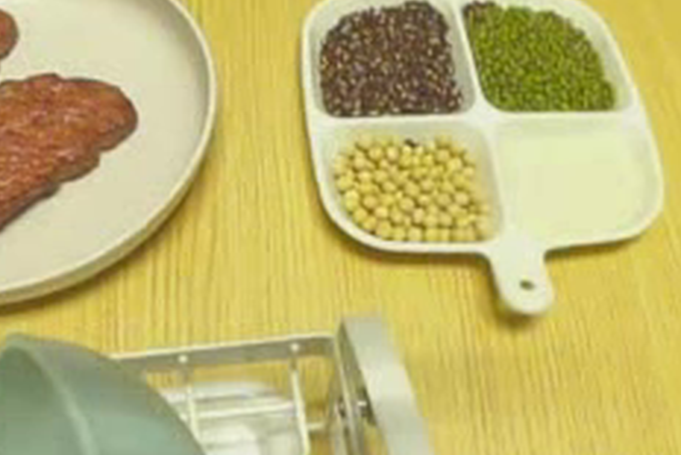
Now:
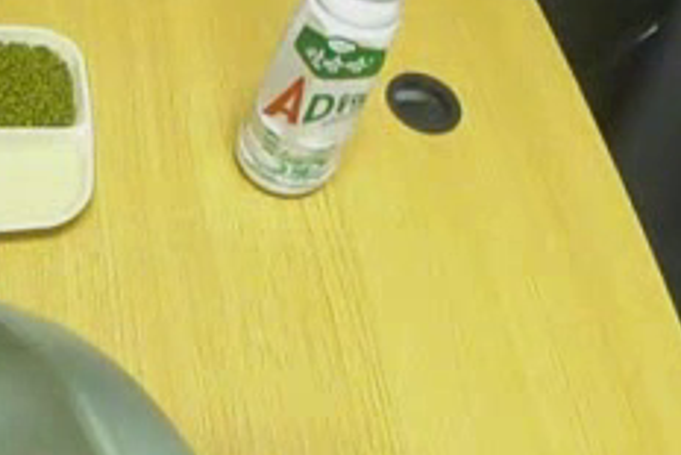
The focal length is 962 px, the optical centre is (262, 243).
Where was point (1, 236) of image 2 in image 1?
[566, 252]
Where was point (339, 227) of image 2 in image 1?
out of view
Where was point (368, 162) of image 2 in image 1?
out of view
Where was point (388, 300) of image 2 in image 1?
out of view
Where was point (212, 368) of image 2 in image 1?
out of view
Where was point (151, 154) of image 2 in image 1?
out of view
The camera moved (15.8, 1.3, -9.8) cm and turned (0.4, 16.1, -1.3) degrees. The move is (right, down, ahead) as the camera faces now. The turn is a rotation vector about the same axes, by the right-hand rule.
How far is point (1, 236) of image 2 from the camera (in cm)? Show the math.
In image 1: (566, 252)
Lens distortion: too large to triangulate
Depth by eye ≈ 52.1 cm
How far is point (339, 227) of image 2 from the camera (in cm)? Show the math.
In image 1: out of view, so can't triangulate
Depth by eye ≈ 58.1 cm
